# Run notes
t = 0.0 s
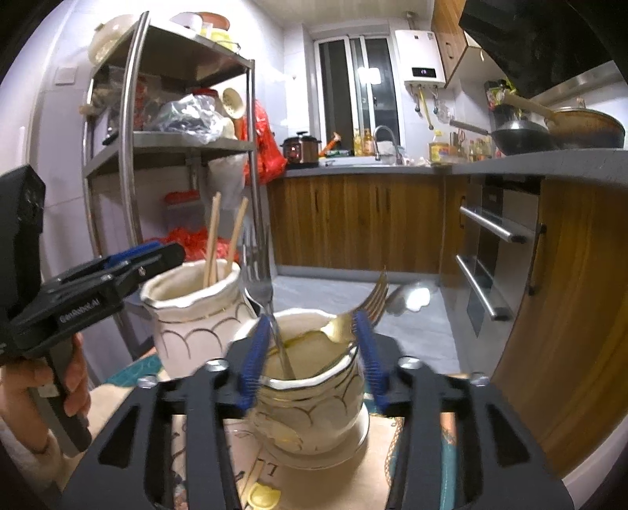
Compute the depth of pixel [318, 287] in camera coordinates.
165.0 cm
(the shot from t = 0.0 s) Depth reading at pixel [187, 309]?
13.2 cm
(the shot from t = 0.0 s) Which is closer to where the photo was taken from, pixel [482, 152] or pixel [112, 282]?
Pixel [112, 282]
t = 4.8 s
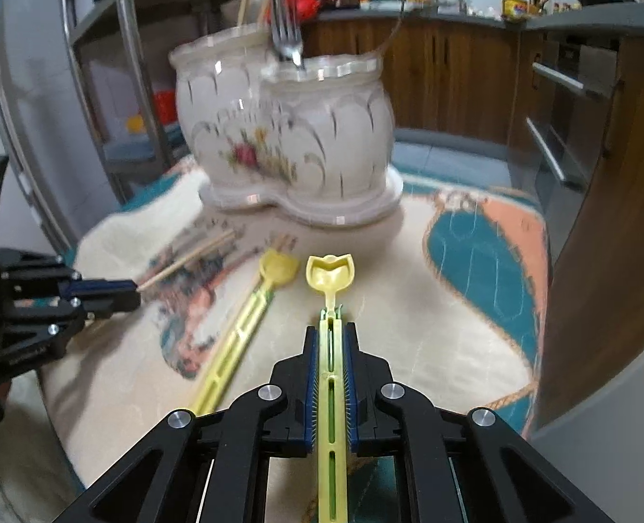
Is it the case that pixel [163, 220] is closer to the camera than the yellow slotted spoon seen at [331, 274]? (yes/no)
No
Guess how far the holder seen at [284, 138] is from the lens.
16.7 cm
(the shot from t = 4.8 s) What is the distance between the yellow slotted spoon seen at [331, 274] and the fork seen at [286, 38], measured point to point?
18.4 cm
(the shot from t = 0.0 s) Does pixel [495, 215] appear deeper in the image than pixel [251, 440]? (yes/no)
Yes
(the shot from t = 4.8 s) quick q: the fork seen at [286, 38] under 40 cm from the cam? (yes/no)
Yes
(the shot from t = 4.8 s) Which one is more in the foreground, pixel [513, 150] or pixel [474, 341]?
Pixel [474, 341]
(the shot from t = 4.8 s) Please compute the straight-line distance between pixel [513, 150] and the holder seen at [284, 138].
144.8 cm
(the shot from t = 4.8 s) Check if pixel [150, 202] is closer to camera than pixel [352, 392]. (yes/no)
No
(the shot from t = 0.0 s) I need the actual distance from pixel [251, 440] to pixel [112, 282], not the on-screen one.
18.5 cm
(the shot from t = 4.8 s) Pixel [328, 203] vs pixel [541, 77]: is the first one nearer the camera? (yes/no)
Yes
